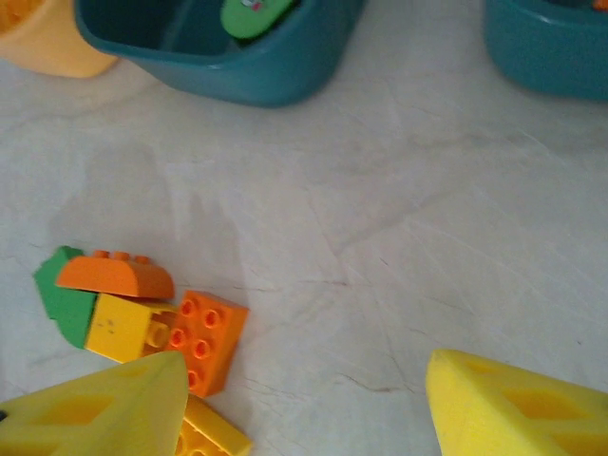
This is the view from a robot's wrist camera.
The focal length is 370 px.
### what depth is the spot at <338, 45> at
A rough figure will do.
about 20 centimeters

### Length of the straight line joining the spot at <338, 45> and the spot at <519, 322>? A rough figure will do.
about 16 centimeters

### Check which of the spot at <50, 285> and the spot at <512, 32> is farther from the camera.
the spot at <50, 285>

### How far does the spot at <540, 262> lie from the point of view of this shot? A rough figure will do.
about 16 centimeters

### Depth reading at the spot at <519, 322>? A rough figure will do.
about 16 centimeters

